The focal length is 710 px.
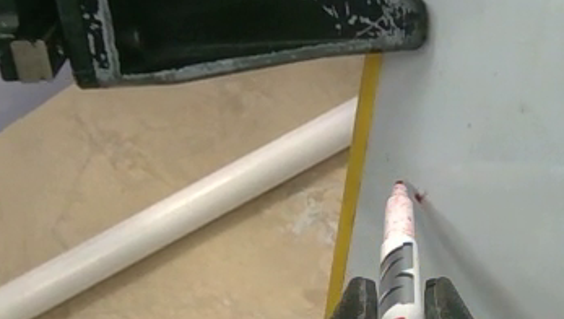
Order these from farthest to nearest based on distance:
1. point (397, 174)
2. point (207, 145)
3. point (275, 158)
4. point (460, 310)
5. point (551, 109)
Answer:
point (207, 145) > point (275, 158) > point (397, 174) > point (551, 109) > point (460, 310)

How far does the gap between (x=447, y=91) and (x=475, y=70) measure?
0.012m

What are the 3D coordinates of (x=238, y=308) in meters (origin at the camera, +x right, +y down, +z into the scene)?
(-0.024, 0.085, 0.410)

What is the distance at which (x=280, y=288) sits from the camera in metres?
0.409

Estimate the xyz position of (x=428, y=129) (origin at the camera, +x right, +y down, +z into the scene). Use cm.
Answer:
(4.2, -0.9, 20.0)

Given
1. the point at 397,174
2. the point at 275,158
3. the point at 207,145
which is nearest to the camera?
the point at 397,174

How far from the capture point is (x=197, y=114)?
0.505m

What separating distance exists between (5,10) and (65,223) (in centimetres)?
34.2

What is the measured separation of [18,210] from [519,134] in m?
0.406

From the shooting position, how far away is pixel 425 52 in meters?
0.191

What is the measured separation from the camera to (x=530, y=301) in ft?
0.610

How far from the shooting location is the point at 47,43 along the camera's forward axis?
162 millimetres

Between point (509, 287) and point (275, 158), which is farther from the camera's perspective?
point (275, 158)

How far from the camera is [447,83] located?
18.8cm

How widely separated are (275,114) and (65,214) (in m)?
0.150

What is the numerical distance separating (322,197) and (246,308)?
0.266 ft

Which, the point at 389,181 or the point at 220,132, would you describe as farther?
the point at 220,132

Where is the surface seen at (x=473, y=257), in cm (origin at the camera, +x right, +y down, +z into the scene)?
(5.6, 2.9, 20.0)

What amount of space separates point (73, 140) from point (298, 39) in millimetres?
372

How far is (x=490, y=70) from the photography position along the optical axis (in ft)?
0.573

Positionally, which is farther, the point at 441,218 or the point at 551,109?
the point at 441,218

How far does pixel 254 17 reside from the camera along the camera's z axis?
0.181 metres

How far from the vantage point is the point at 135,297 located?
435mm
